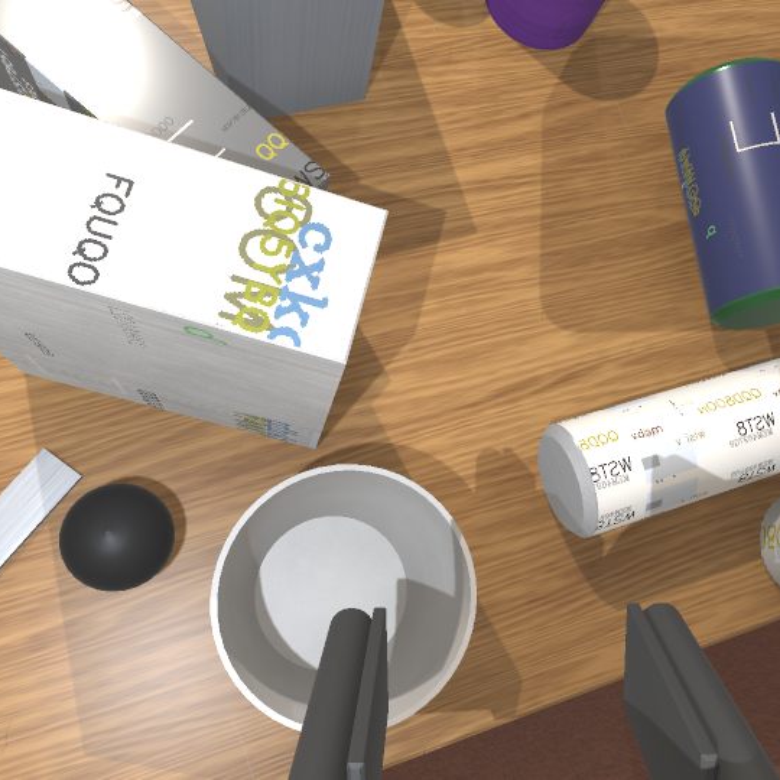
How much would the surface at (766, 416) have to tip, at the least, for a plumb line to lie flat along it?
88 deg
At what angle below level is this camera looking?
75 deg
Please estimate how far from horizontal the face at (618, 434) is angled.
29 deg
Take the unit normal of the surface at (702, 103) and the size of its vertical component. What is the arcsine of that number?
31 deg
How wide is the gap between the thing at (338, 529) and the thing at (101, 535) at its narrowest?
3 cm
